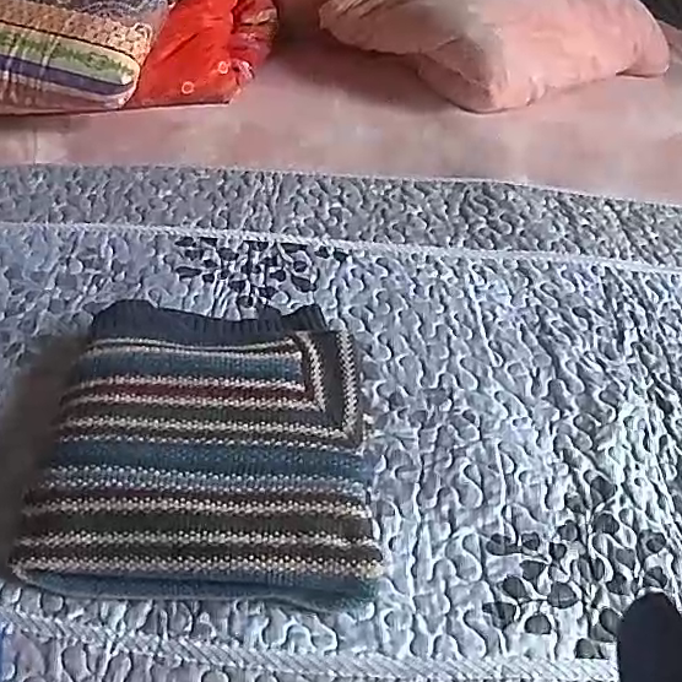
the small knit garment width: 227 millimeters
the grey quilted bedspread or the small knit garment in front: the small knit garment
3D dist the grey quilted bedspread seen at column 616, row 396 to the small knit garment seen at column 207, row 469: 376 millimeters
